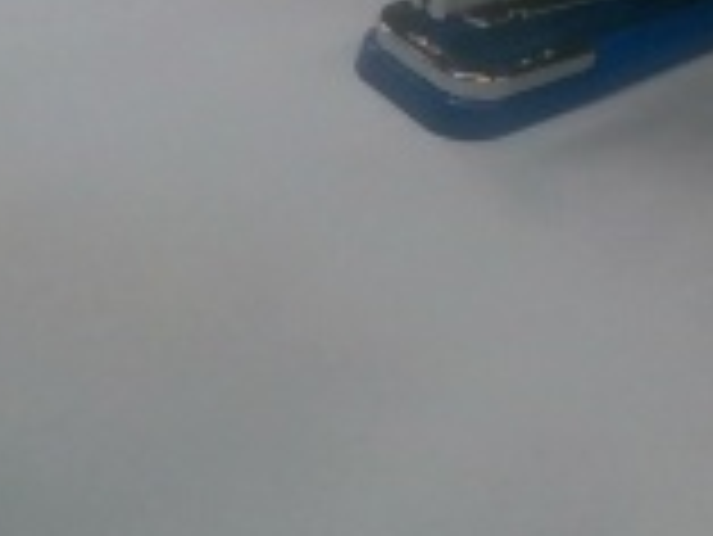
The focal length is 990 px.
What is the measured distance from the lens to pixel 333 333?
0.703 feet

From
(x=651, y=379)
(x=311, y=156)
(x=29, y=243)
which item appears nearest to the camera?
(x=651, y=379)

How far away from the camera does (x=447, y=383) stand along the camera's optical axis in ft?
0.674

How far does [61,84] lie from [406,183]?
108 mm

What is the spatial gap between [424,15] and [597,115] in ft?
0.187

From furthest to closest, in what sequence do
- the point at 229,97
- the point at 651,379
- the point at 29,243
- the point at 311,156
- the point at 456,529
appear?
the point at 229,97 → the point at 311,156 → the point at 29,243 → the point at 651,379 → the point at 456,529

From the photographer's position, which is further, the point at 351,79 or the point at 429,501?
the point at 351,79

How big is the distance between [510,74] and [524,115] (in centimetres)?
1.3

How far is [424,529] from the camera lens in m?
0.178

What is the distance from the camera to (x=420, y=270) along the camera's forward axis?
0.763 ft

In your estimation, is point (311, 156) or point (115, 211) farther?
point (311, 156)

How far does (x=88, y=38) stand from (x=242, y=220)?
105mm

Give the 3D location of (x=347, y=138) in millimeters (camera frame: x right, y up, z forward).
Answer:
(-3, 35, 273)

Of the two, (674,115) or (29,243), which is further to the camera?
(674,115)

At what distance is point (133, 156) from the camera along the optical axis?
260 mm

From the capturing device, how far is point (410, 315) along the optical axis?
221 millimetres

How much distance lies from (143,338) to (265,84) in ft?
0.356

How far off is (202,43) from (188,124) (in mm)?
46

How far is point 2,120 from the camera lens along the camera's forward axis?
0.888ft

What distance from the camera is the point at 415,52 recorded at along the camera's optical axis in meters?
0.277

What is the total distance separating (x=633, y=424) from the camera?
20.0cm

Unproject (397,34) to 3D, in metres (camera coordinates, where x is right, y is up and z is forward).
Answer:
(0.011, 0.066, 0.283)

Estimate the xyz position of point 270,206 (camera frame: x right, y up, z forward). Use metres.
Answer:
(-0.022, 0.015, 0.247)
